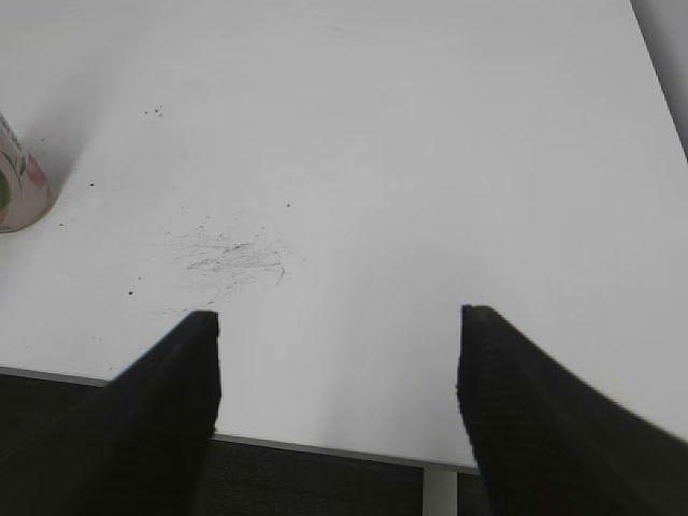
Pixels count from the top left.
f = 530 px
### is the camera less than 19cm away from point [645, 402]
True or false?
False

### How much distance separates the camera from point [198, 475]? A rough figure will do.
11cm or so.

### What distance is point [567, 489] from the camera at? A rough figure will do.
7cm or so.

### What's the camera's distance to point [614, 286]? A rough figure will do.
It's about 40cm away.

### What's the depth of point [341, 409] in this frame? A rough figure will do.
Depth: 34cm.

